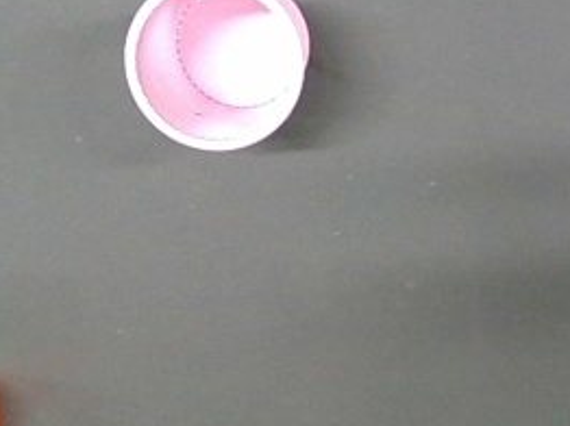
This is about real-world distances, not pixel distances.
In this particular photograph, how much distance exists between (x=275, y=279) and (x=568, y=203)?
0.20m

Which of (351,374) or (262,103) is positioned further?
(351,374)

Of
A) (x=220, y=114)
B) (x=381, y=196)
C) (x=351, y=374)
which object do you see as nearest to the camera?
(x=220, y=114)

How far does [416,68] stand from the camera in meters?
0.52

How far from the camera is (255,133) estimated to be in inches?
17.23

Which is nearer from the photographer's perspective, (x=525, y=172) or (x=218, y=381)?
(x=525, y=172)

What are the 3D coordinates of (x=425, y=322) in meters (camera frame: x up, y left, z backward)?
(-0.074, -0.096, -0.568)

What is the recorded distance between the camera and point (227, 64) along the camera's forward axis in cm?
52.5

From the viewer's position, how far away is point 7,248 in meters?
0.58

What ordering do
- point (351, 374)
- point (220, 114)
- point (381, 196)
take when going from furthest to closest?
point (351, 374) > point (381, 196) > point (220, 114)

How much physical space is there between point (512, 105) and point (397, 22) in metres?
0.09

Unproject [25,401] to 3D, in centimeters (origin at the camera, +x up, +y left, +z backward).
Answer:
(-13.1, 17.8, -61.3)

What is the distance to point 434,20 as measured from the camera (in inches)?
20.07

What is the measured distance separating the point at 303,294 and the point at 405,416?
0.378 feet

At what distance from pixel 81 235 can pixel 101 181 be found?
0.04 metres

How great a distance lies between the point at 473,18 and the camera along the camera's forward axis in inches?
19.96

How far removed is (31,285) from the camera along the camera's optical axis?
1.926 ft

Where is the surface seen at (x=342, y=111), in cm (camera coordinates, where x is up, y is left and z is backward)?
(6.4, -3.7, -53.2)

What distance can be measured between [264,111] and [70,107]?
135 millimetres

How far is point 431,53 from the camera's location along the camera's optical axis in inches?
20.30

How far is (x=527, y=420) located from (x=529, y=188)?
170 millimetres

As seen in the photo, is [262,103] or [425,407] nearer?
[262,103]

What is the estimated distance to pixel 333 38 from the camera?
0.52m
